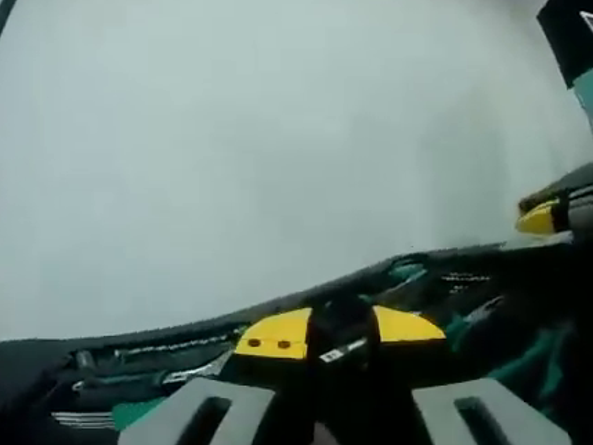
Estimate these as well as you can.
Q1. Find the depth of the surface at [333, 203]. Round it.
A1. approx. 73 centimetres

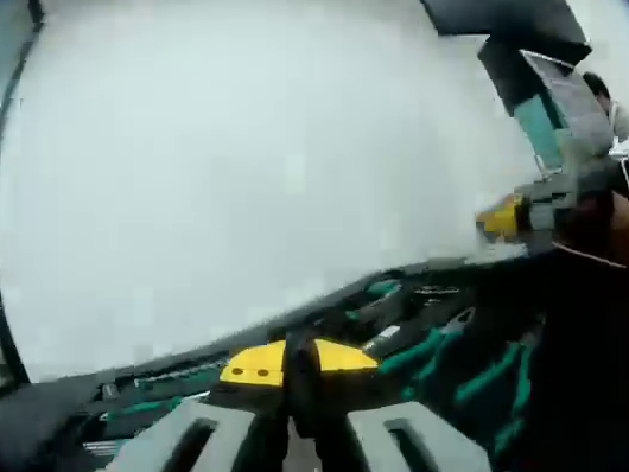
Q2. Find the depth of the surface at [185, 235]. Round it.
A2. approx. 57 centimetres

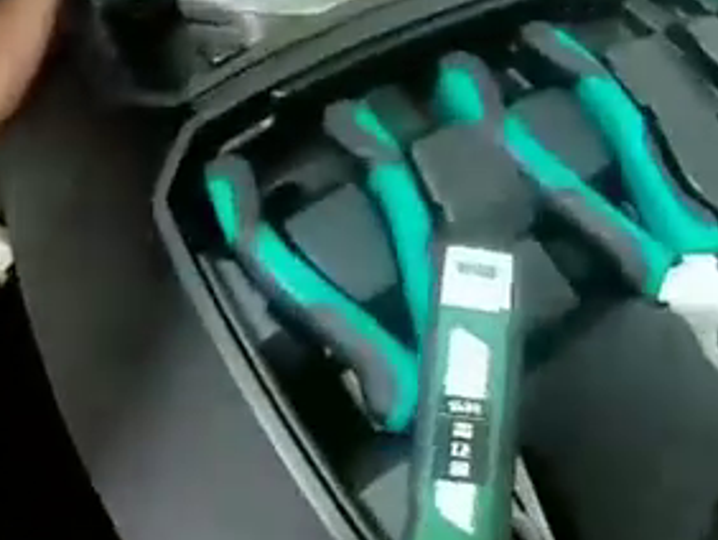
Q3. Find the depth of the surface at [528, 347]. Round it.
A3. approx. 14 centimetres

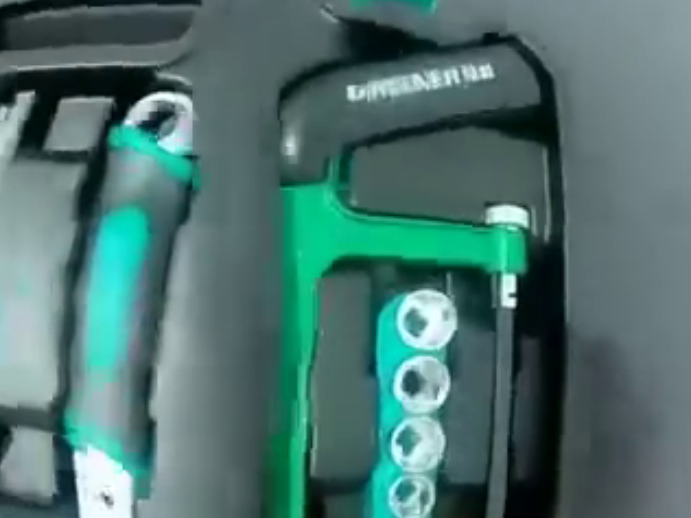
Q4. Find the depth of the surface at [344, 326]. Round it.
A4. approx. 12 centimetres

